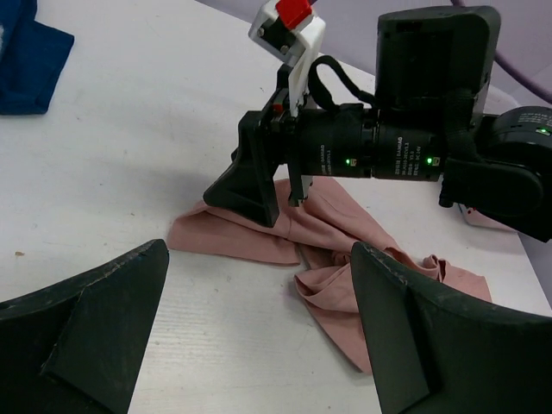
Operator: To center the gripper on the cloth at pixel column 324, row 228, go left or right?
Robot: Right
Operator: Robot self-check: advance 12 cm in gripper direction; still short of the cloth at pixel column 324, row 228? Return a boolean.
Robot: True
